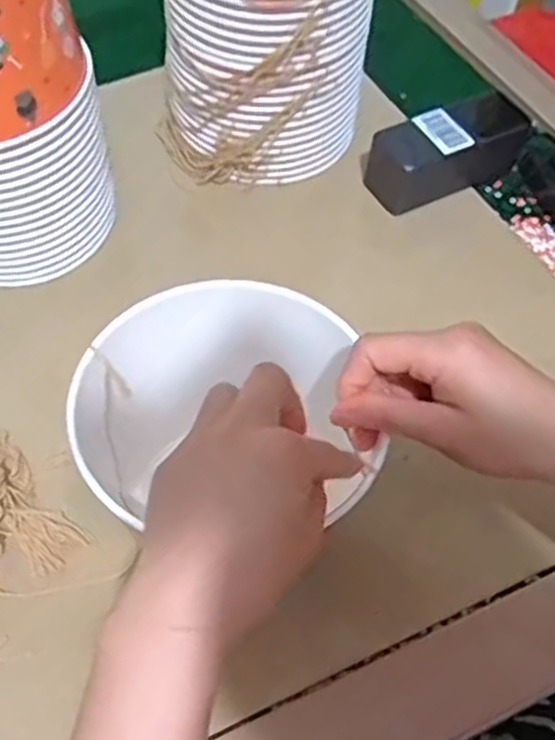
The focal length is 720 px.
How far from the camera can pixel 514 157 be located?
2.282ft

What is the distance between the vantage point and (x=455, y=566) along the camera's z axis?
1.583ft

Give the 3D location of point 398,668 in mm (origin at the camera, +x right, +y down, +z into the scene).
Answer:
(81, 200, 465)

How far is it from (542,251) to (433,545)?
288 mm

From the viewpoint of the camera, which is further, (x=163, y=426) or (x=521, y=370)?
(x=163, y=426)

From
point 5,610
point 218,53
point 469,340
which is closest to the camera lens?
point 469,340

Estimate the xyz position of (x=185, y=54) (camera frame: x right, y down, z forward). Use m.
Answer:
(-0.074, -0.241, 0.594)

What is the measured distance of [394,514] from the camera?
1.617 feet

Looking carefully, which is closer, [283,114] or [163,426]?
[163,426]

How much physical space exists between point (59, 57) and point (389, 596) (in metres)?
0.421

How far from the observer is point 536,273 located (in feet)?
2.015

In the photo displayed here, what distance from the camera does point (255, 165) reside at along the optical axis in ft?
2.132

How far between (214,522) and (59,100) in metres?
0.370

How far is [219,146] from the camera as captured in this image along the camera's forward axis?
25.19 inches

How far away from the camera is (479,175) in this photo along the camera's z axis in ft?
2.325

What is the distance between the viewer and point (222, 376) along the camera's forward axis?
1.438 feet

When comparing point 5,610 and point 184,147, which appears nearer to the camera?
point 5,610

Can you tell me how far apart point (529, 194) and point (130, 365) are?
425 mm

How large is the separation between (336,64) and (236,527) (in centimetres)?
44.4

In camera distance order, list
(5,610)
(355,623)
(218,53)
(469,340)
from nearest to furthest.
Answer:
(469,340) < (5,610) < (355,623) < (218,53)

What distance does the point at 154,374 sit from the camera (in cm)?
43.0

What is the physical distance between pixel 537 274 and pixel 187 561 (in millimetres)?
452

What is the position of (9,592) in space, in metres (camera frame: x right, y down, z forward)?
(-0.172, 0.143, 0.433)
